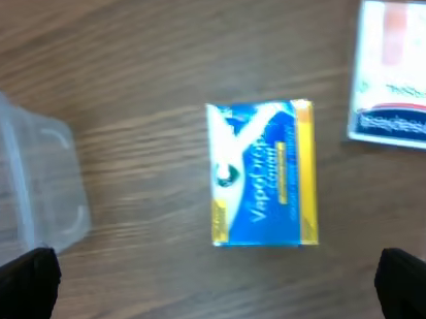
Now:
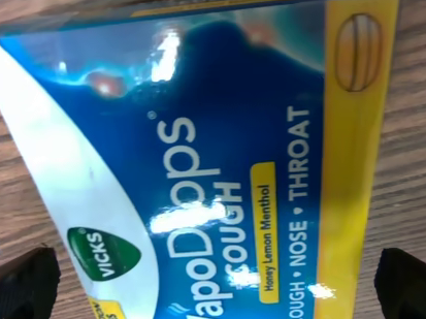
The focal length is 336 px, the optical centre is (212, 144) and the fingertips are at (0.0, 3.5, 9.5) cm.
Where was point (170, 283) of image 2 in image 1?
[248, 190]
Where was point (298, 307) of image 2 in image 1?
[294, 208]
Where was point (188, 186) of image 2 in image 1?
[259, 149]
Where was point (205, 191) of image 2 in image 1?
[264, 151]
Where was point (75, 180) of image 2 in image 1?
[226, 145]
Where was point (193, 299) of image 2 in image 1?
[255, 199]
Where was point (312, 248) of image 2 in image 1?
[297, 176]
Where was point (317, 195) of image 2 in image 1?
[297, 154]
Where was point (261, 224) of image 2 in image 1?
[281, 164]
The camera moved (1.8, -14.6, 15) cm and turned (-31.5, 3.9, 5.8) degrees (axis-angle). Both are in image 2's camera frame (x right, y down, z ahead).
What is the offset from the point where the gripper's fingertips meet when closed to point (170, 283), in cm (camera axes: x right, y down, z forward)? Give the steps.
Match in image 1: (248, 190)
Lens distortion: small
Corrected for the turn = (248, 190) rotated by (31.5, -3.9, -5.8) degrees = (221, -6)
Shift in y = -6 - 283 = -289 px
Pixels from centre = -6 - 144 = -150 px
Depth = (focal length * move down - pixels from centre * move ahead) / shift = (336 * (-14.6) - (-150) * 15) / (-289) = (-4905.6 - (-2250)) / (-289) = -2655.6 / (-289) = 9.2 cm
Right of the camera = (x - centre x) * depth / focal length = (170 - 212) * 9.2 / 336 = -1.1 cm
Down from the camera = (y - centre y) * depth / focal length = (283 - 144) * 9.2 / 336 = 3.8 cm
From the fingertips = (right, down, depth) - fingertips = (-1.1, 3.8, 9.2) - (0.0, 3.5, 9.5) = (-1.1, 0.3, -0.3) cm
Between the fingers? yes
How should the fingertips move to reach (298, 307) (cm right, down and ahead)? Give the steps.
Match in image 1: (294, 208)
Lens distortion: small
Corrected for the turn = (294, 208) rotated by (31.5, -3.9, -5.8) degrees = (270, 9)
Shift in y = 9 - 307 = -298 px
Pixels from centre = 9 - 144 = -135 px
Depth = (focal length * move down - pixels from centre * move ahead) / shift = (336 * (-14.6) - (-135) * 15) / (-298) = (-4905.6 - (-2025)) / (-298) = -2880.6 / (-298) = 9.7 cm
Right of the camera = (x - centre x) * depth / focal length = (298 - 212) * 9.7 / 336 = 2.5 cm
Down from the camera = (y - centre y) * depth / focal length = (307 - 144) * 9.7 / 336 = 4.7 cm
From the fingertips = (right, down, depth) - fingertips = (2.5, 4.7, 9.7) - (0.0, 3.5, 9.5) = (2.5, 1.2, 0.2) cm
Between the fingers? maybe
